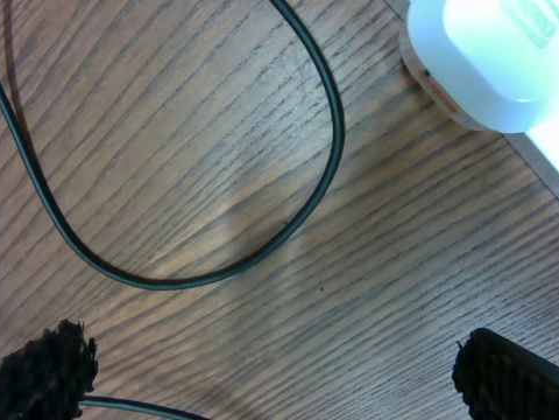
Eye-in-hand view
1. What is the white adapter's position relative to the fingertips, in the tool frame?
2.5 inches to the right, 2.5 inches up, 1.1 inches forward.
